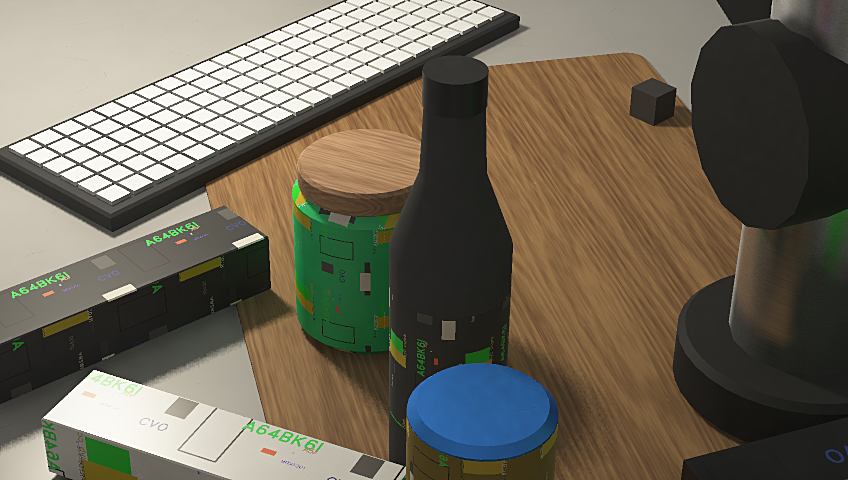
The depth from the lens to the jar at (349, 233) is 0.860 m.
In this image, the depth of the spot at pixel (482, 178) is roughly 0.726 m.
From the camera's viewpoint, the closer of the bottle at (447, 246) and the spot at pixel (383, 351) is the bottle at (447, 246).
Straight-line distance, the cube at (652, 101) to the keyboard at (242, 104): 0.301 m.
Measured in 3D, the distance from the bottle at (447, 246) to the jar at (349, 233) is 0.143 m.
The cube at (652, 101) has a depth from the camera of 1.146 m.
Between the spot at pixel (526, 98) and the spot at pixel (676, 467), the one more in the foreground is the spot at pixel (676, 467).
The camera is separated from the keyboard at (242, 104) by 1.146 m.
